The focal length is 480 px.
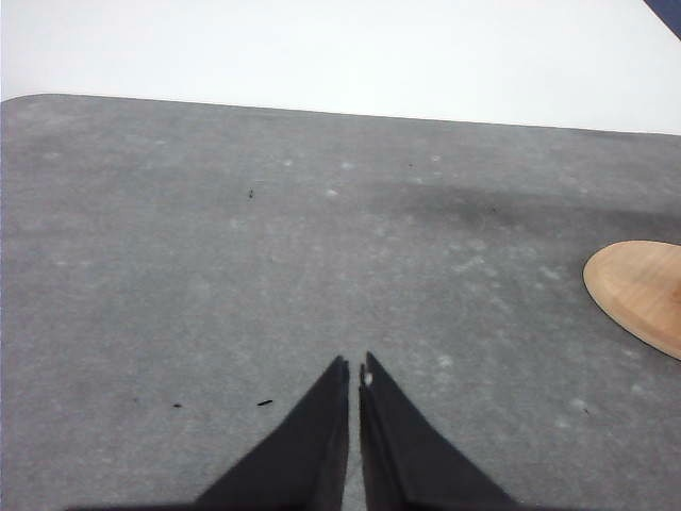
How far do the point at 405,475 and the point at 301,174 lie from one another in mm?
456

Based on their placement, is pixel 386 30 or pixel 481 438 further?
pixel 386 30

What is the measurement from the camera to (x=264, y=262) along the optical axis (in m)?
0.367

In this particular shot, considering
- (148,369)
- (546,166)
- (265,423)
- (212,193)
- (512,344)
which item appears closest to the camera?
(265,423)

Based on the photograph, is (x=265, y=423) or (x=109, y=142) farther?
(x=109, y=142)

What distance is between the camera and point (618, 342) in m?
0.323

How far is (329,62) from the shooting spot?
66.4 cm

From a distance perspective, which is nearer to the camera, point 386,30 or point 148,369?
point 148,369

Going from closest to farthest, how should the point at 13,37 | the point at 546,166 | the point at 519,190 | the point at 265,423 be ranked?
the point at 265,423, the point at 519,190, the point at 546,166, the point at 13,37

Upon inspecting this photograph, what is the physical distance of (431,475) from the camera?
75 millimetres

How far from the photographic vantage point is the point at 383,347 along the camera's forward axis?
299 millimetres

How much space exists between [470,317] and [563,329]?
62 mm

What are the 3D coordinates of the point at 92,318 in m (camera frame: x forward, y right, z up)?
(0.299, -0.161, -0.039)

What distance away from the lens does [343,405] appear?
0.101 metres

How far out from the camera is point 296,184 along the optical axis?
0.486 metres

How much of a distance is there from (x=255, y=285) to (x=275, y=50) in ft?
1.416

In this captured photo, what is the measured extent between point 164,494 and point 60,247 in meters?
0.229

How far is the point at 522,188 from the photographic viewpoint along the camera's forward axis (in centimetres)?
52.6

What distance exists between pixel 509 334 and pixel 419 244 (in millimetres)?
118

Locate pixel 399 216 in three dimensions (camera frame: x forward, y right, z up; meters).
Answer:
(0.448, 0.042, 0.036)

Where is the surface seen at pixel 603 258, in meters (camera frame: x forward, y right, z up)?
(0.392, 0.201, -0.003)

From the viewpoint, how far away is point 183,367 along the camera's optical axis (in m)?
0.272

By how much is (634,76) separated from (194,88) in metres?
0.623
